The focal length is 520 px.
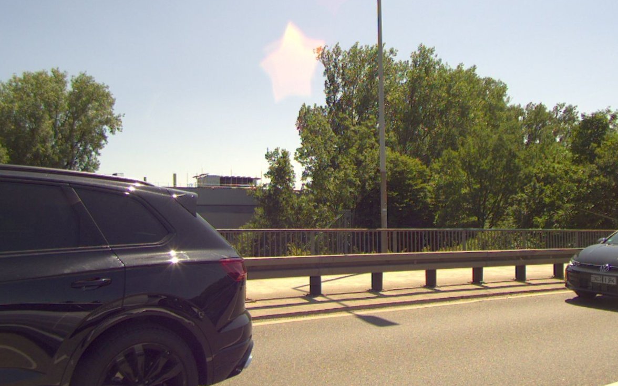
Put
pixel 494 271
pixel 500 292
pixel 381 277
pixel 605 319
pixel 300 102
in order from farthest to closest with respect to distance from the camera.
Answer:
pixel 300 102
pixel 494 271
pixel 381 277
pixel 500 292
pixel 605 319

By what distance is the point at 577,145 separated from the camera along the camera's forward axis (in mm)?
32993

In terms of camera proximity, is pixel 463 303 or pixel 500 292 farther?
pixel 500 292

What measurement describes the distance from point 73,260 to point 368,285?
22.4 ft

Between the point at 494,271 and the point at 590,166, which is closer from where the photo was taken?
the point at 494,271

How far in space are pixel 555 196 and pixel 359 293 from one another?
99.1 feet

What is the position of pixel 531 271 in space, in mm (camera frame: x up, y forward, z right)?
(-1732, 12165, 5045)

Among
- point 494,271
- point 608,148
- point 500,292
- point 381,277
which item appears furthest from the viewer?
point 608,148

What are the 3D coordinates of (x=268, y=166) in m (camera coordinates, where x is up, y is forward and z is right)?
(2.20, 43.93, -3.49)

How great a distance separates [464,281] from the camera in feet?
33.6

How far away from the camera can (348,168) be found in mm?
42411

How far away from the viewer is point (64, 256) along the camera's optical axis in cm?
288

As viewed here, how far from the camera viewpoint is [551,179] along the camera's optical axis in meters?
36.6

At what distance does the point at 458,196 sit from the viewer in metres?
44.6

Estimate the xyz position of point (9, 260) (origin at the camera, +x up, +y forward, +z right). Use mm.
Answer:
(-356, 2715, -1637)

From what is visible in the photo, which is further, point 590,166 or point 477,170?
point 477,170

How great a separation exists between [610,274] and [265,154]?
3748cm

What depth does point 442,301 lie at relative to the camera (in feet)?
27.5

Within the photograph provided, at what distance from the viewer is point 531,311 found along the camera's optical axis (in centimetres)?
791

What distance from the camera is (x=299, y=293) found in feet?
26.9

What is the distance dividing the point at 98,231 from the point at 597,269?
8.48 metres

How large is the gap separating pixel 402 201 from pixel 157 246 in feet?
150

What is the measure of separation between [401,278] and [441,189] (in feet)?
117
